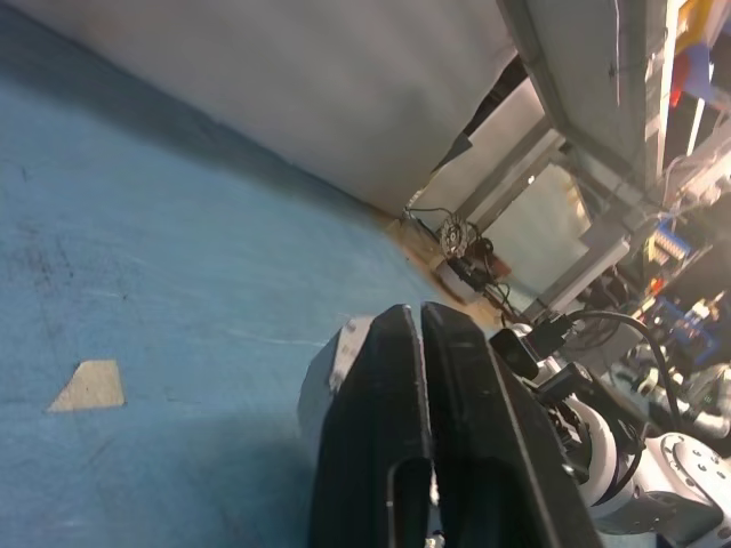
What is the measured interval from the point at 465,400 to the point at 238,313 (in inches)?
10.36

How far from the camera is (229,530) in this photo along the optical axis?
17.9cm

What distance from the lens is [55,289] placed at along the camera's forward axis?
218 mm

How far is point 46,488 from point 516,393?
0.163 metres

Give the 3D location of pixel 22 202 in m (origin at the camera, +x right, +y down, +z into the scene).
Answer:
(-0.198, -0.042, 0.251)

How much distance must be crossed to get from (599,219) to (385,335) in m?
1.103

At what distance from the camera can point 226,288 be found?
32.2 cm

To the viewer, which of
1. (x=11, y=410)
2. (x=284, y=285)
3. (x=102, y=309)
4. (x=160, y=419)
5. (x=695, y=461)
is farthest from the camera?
(x=284, y=285)

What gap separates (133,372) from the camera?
20.9 cm

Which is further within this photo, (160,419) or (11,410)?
(160,419)

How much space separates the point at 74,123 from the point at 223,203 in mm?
138

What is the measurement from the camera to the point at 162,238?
32.0cm

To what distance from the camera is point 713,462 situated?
0.967 feet

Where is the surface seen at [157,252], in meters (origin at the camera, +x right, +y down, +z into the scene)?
(-0.142, -0.016, 0.299)

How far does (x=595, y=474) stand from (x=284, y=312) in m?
0.233

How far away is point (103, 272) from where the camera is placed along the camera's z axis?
25.0 centimetres

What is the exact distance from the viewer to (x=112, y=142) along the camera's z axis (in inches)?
15.24

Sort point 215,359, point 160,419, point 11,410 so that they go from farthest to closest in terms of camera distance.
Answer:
point 215,359 → point 160,419 → point 11,410

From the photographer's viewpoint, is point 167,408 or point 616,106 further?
point 616,106

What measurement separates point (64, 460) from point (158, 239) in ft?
0.607

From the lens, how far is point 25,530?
136mm

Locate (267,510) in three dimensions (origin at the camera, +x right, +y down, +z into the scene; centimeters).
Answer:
(-4.5, 10.5, 19.9)

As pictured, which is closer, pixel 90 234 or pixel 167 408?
pixel 167 408
